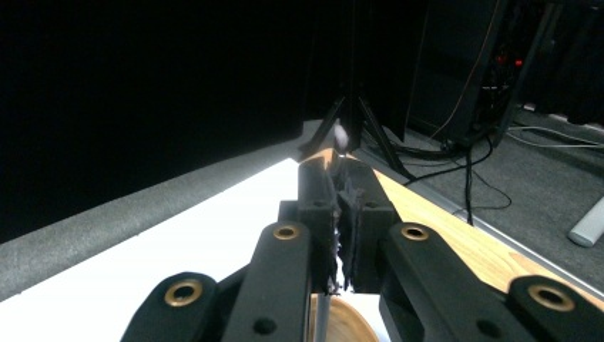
What distance is there between the holder at (349, 324) and the point at (232, 255)? Use cm. Write numbers in words.
Seventeen centimetres.
Calculate the distance from the point at (175, 84) to the point at (76, 252). Use cm. Write numbers in words.
Seventy-four centimetres.
Work out which of the holder at (349, 324) and the point at (556, 232) is closer to the camera.
The holder at (349, 324).
please estimate depth for the point at (76, 252)
Use cm. Write numbers in words.
One hundred fourteen centimetres.
What's the distance between the point at (509, 220) and the point at (556, 232)? Use cm. Write numbers in words.
Fifteen centimetres.
Camera distance of the point at (509, 220)? Use cm. Write numbers in words.
One hundred eighteen centimetres.
